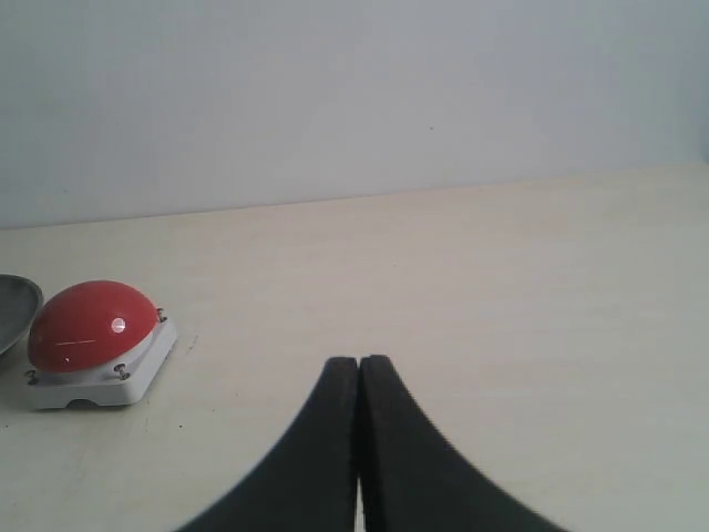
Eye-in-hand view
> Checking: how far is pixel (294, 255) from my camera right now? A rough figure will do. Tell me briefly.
The z-distance from the camera to pixel (294, 255) is 57 cm.
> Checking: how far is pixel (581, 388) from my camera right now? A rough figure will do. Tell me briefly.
The z-distance from the camera to pixel (581, 388) is 37 cm.
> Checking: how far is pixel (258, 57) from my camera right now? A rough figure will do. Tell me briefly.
The z-distance from the camera to pixel (258, 57) is 60 cm.
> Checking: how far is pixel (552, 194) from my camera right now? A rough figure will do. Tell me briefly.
The z-distance from the camera to pixel (552, 194) is 64 cm.
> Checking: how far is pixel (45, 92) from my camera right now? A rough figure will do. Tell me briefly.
The z-distance from the camera to pixel (45, 92) is 62 cm.
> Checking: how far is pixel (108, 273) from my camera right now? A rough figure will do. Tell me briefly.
The z-distance from the camera to pixel (108, 273) is 58 cm.
